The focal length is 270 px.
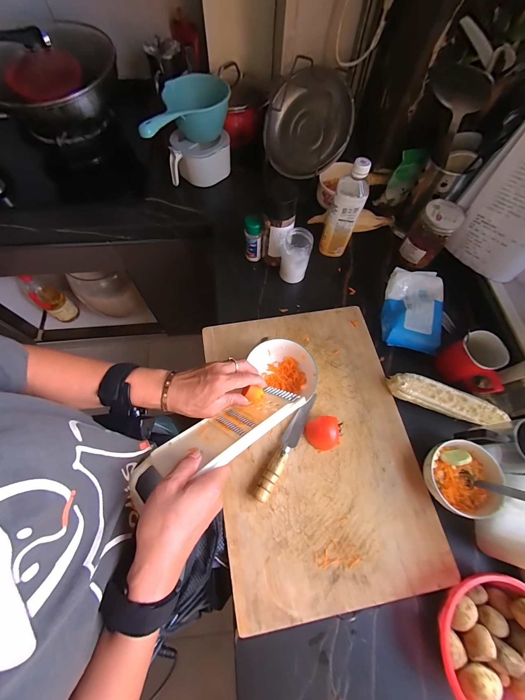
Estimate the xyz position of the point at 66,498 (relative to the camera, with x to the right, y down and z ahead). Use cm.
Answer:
(-15.7, 11.9, 20.8)

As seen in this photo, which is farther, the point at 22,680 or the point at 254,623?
the point at 254,623

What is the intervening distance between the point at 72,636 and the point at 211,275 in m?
1.083

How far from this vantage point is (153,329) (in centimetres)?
129.6

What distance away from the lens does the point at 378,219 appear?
68.1 cm

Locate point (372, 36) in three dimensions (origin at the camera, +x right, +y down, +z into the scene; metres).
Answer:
(0.232, -0.664, 0.608)

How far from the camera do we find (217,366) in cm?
35.3

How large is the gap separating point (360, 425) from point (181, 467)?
339 millimetres

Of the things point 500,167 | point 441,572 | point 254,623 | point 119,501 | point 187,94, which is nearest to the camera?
point 119,501

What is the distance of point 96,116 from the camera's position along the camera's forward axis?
27.35 inches

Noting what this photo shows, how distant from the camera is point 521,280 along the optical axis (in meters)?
0.595

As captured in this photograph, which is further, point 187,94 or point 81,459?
point 187,94

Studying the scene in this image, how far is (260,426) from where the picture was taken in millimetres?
343

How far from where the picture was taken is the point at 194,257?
3.475 ft

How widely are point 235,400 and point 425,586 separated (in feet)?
1.314

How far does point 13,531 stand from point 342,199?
2.102 feet

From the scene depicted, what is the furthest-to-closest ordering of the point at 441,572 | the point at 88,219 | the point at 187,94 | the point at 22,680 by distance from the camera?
the point at 88,219 > the point at 187,94 > the point at 441,572 > the point at 22,680

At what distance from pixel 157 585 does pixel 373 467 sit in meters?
0.373

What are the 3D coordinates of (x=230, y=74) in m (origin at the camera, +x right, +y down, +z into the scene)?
(-0.084, -0.695, 0.713)

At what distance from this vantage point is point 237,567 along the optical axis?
1.298 feet

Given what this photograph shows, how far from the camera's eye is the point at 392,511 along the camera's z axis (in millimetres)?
438

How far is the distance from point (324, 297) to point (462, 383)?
1.058 ft

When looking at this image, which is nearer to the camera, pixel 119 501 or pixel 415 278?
pixel 119 501
